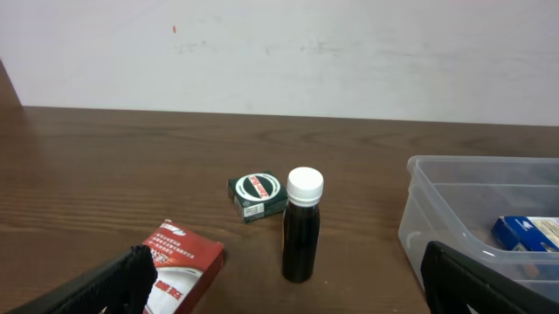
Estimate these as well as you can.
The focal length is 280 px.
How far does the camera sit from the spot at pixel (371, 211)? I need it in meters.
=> ~0.369 m.
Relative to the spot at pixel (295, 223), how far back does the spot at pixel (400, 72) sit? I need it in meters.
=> ~0.330 m.
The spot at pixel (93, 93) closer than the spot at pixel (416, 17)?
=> Nope.
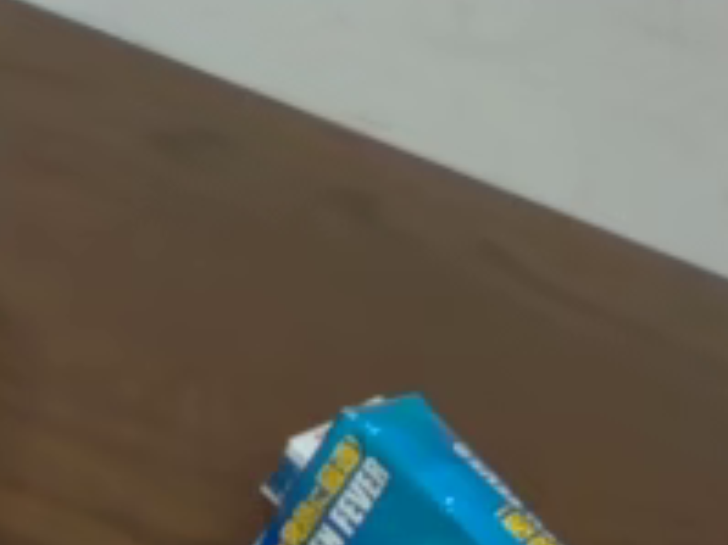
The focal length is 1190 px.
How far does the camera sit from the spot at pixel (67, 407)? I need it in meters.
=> ~0.375 m.
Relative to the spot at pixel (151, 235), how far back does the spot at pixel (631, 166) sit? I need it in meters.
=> ~0.154 m.
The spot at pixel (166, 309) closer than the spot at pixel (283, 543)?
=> Nope.
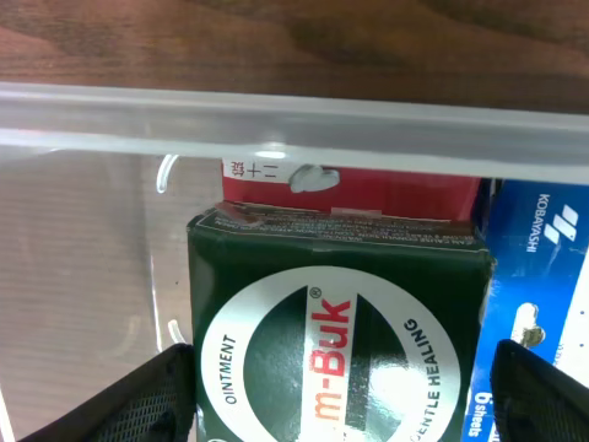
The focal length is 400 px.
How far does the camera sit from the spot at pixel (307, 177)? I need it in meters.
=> ~0.098 m.
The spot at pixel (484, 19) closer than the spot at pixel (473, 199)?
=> Nope.
